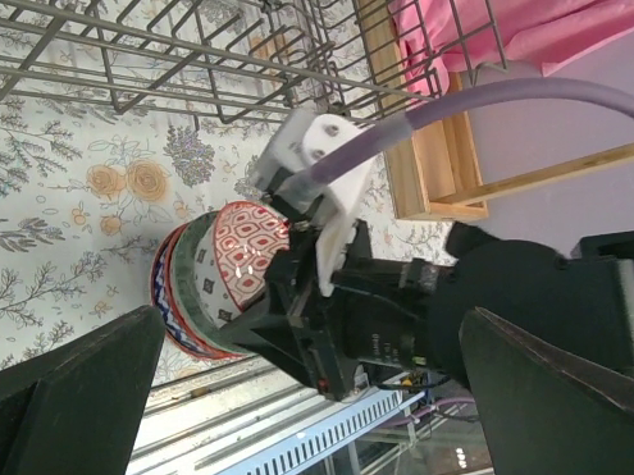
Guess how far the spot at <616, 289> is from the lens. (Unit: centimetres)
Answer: 15.3 centimetres
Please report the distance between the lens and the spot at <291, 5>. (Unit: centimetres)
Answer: 64.9 centimetres
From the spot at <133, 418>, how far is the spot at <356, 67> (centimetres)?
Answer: 72.5 centimetres
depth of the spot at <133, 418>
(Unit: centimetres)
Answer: 12.7 centimetres
